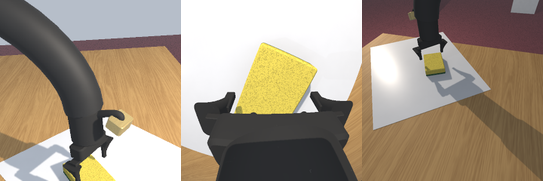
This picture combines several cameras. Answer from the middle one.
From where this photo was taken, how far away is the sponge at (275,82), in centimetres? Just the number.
14.3
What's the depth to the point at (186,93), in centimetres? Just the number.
17.3
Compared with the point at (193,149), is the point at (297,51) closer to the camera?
yes
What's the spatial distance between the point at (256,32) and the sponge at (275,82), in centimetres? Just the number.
6.5
